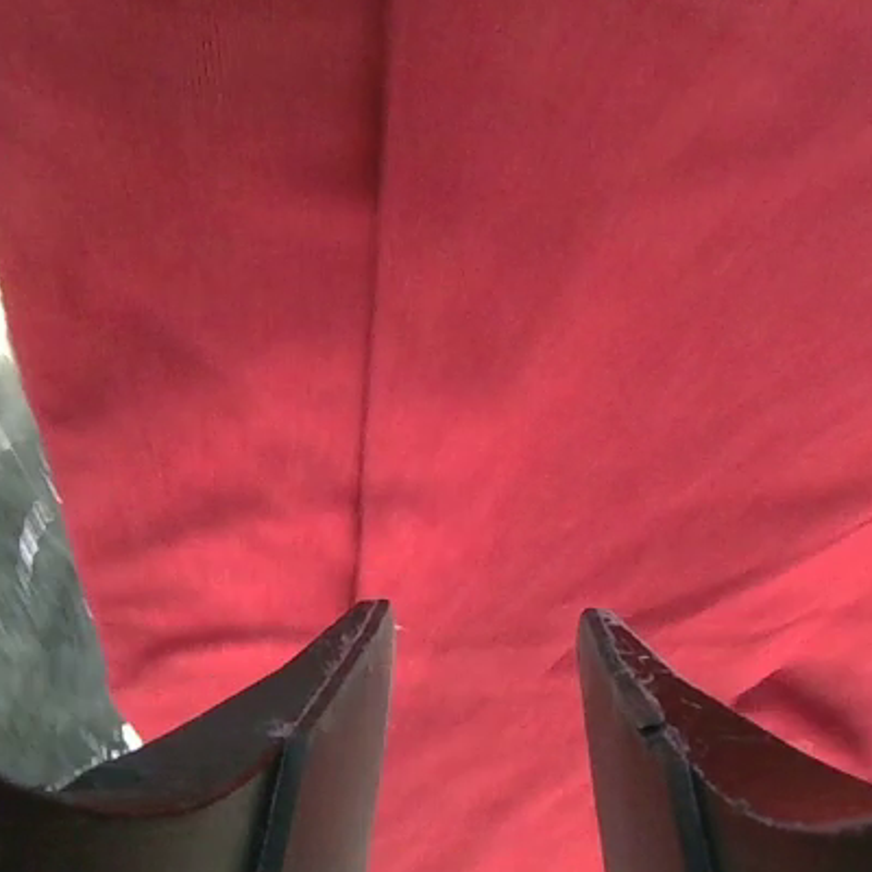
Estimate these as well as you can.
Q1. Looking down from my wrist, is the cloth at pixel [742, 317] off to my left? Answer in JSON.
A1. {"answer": false}

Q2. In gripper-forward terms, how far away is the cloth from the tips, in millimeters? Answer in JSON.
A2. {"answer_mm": 74}

